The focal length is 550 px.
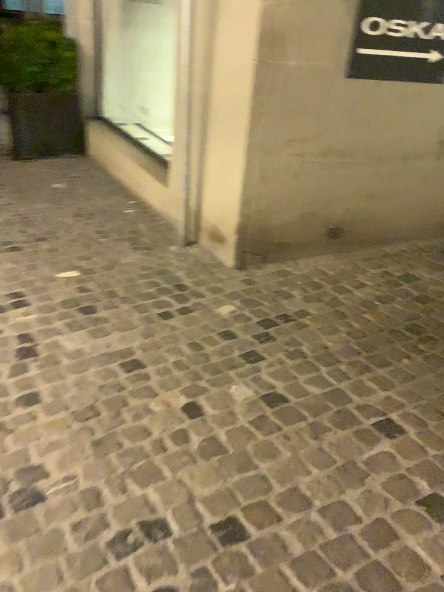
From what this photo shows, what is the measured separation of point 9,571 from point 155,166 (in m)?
3.53

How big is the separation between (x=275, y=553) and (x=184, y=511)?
0.91 feet

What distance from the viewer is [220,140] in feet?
9.85

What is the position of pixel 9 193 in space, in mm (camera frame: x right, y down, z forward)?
(-1700, -822, 4407)

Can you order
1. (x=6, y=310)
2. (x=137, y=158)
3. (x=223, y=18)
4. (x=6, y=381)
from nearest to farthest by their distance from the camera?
(x=6, y=381)
(x=6, y=310)
(x=223, y=18)
(x=137, y=158)

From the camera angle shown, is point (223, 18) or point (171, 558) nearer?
point (171, 558)

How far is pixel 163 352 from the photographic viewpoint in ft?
7.44

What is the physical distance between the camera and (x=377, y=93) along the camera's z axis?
286 cm

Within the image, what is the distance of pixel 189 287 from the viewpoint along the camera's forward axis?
2.86m

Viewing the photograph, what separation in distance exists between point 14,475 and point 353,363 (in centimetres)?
132

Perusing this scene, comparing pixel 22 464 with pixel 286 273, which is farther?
pixel 286 273

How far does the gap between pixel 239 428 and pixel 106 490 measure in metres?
0.49

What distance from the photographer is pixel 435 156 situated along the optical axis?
314cm

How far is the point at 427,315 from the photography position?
8.47ft

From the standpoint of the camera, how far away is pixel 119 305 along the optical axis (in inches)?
105

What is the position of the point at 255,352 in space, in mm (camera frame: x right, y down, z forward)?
(136, 233, 2278)

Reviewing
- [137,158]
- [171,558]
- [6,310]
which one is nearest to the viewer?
[171,558]

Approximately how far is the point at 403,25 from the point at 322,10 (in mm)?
439

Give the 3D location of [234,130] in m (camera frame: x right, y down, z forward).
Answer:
(0.06, -0.86, 2.87)

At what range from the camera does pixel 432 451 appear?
1.78 m

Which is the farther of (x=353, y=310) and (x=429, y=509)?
(x=353, y=310)

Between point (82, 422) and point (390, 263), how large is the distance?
2.00 m

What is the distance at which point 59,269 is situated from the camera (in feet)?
10.1
